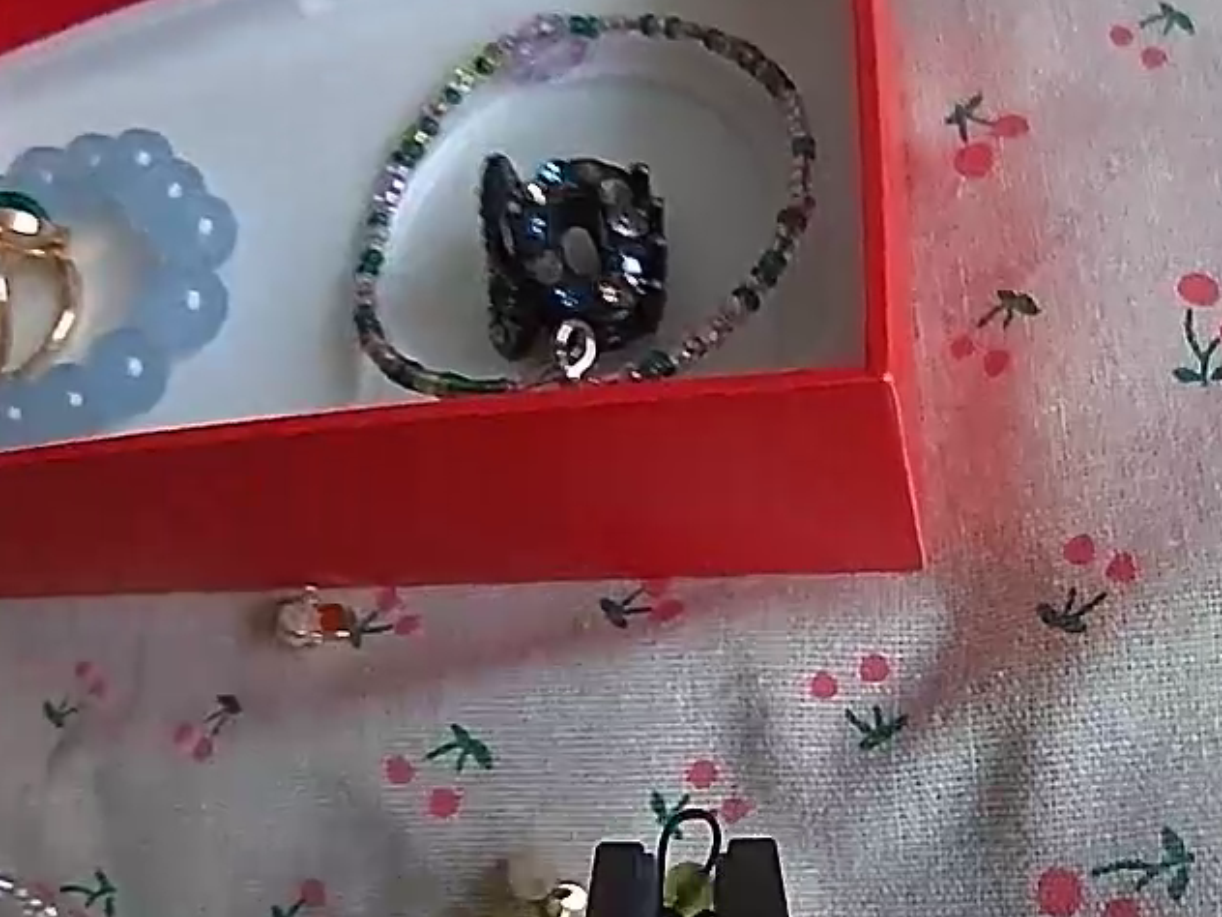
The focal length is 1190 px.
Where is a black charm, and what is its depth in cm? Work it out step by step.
Position in the image: (581, 260)
Opposite edges: (488, 265), (666, 265)
Size in the image = 666 - 488 = 178 px
Physical size ≈ 1.9 cm
Distance from the camera = focal length * physical size / size in the image = 1190 * 1.9 / 178 = 12.7 cm
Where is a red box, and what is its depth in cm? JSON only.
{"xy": [708, 469], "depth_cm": 12.3}
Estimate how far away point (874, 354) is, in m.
0.104
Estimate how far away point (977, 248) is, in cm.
16.3
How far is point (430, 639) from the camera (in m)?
0.165
